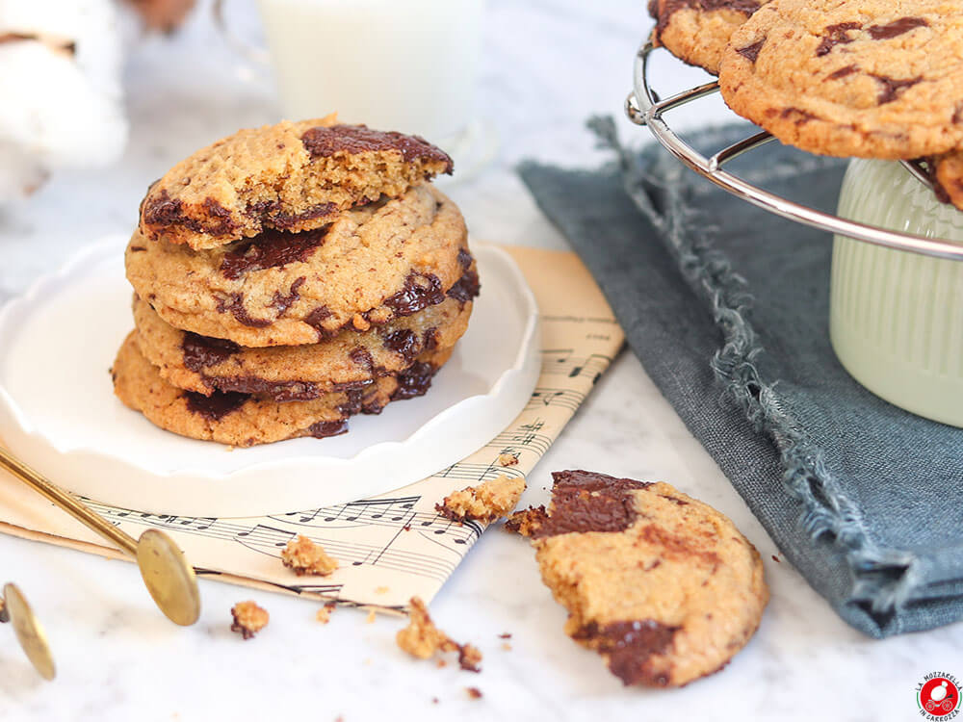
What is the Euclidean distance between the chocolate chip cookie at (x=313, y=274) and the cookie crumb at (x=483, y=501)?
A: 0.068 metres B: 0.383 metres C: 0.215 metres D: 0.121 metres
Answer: A
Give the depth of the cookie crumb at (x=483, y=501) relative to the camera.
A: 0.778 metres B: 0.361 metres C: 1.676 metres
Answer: B
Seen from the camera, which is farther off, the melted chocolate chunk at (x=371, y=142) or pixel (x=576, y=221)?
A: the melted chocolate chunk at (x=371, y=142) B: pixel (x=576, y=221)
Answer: B
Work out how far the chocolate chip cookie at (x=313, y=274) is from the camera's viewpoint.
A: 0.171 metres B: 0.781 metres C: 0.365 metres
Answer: C
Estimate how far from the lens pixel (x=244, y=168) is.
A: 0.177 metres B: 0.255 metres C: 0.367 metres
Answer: C
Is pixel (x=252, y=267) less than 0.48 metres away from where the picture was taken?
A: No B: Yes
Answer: B
